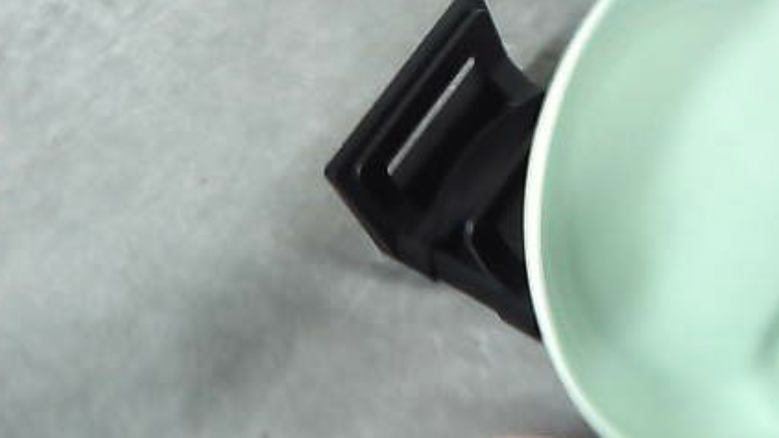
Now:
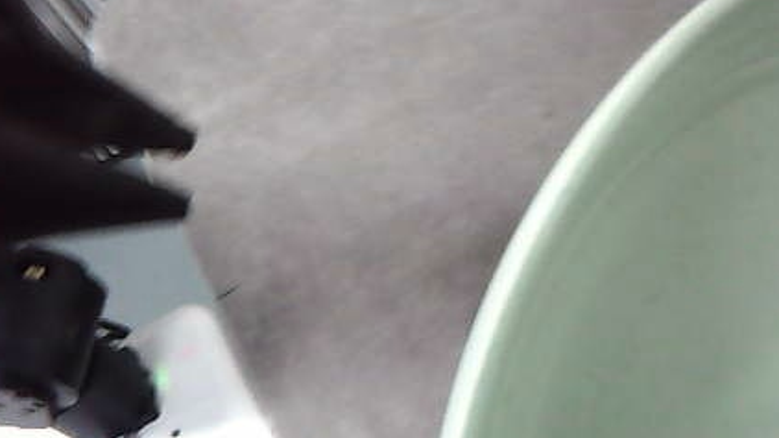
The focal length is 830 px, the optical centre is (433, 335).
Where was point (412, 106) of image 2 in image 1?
[71, 227]
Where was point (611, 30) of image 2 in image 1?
[238, 80]
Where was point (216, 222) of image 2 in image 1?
out of view
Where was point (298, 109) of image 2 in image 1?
out of view
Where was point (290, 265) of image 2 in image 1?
out of view
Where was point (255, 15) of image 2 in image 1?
out of view
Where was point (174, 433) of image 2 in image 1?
out of view
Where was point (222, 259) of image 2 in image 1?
out of view
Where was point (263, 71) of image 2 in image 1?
out of view
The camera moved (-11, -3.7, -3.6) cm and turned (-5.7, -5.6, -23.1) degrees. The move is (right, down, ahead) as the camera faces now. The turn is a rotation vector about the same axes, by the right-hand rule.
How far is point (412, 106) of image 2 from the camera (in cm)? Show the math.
Match in image 1: (71, 227)
Lens distortion: small
With the camera's turn undone = (71, 227) rotated by (5.7, 5.6, 23.1) degrees = (240, 31)
Disparity in x = 240 - 412 = -172 px
Pixels from centre = 240 - 433 = -193 px
Depth = (focal length * move right - pixels from centre * move ahead) / disparity = (830 * (-11) - (-193) * (-3.6)) / (-172) = (-9130 - 694.8) / (-172) = -9824.8 / (-172) = 57.1 cm
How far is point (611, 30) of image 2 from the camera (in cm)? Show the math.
Match in image 1: (238, 80)
Lens distortion: small
With the camera's turn undone = (238, 80) rotated by (5.7, 5.6, 23.1) degrees = (449, -50)
Disparity in x = 449 - 611 = -162 px
Pixels from centre = 449 - 433 = 16 px
Depth = (focal length * move right - pixels from centre * move ahead) / disparity = (830 * (-11) - 16 * (-3.6)) / (-162) = (-9130 - (-57.6)) / (-162) = -9072.4 / (-162) = 56.0 cm
